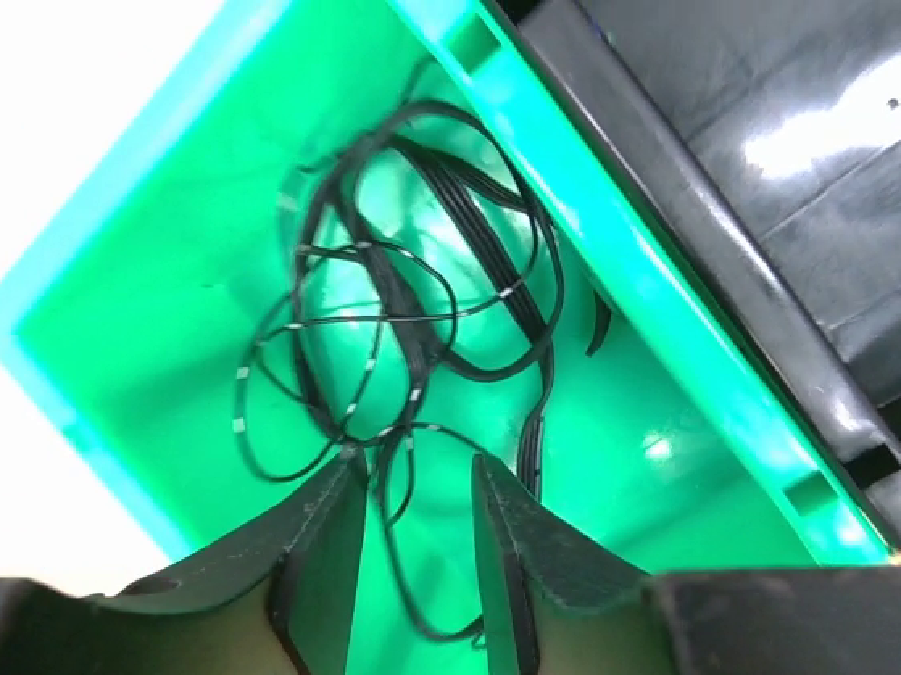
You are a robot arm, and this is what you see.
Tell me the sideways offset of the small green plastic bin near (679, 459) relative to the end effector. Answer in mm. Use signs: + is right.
+75
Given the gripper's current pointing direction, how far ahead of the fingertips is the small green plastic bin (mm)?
18
